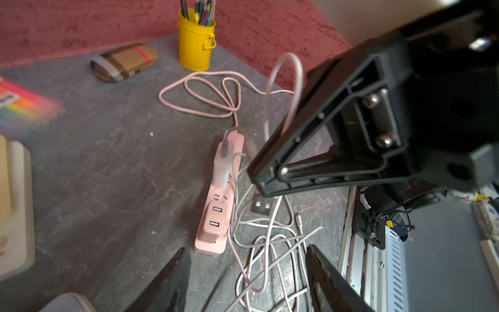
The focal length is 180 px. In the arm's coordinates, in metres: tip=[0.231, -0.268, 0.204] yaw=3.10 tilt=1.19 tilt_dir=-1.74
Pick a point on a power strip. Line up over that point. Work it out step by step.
Power strip: pixel (226, 194)
Going straight down, the gripper lands at: (203, 289)
Offset right in the picture ≈ 0.016 m
Offset up in the picture ≈ 0.121 m
Picture right, in the arm's axes = (cos(yaw), sin(yaw)) = (cos(3.10), sin(3.10)) = (-0.999, 0.042)
Picture up, in the arm's axes = (-sin(yaw), cos(yaw)) = (-0.042, -0.999)
Move = offset right · picture right + offset up · picture up = 0.016 · (-0.999, 0.042) + 0.121 · (-0.042, -0.999) = (-0.021, -0.120) m
Target = tip + move = (0.231, -0.268) + (-0.021, -0.120) = (0.210, -0.388) m
Length of the move = √((-0.021)² + (-0.120)²) = 0.122 m
Lined up before moving (within 0.02 m)? 0.122 ≥ 0.02, so no
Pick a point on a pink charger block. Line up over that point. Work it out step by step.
Pink charger block: pixel (214, 220)
Going straight down, the gripper lands at: (203, 289)
Offset right in the picture ≈ -0.005 m (measured parallel to the ground, though from here the point appears right of the landing spot)
Offset up in the picture ≈ 0.062 m
Picture right, in the arm's axes = (cos(yaw), sin(yaw)) = (cos(3.10), sin(3.10)) = (-0.999, 0.042)
Picture up, in the arm's axes = (-sin(yaw), cos(yaw)) = (-0.042, -0.999)
Move = offset right · picture right + offset up · picture up = -0.005 · (-0.999, 0.042) + 0.062 · (-0.042, -0.999) = (0.002, -0.062) m
Target = tip + move = (0.231, -0.268) + (0.002, -0.062) = (0.233, -0.330) m
Length of the move = √(0.002² + (-0.062)²) = 0.062 m
Lined up before moving (within 0.02 m)? 0.062 ≥ 0.02, so no
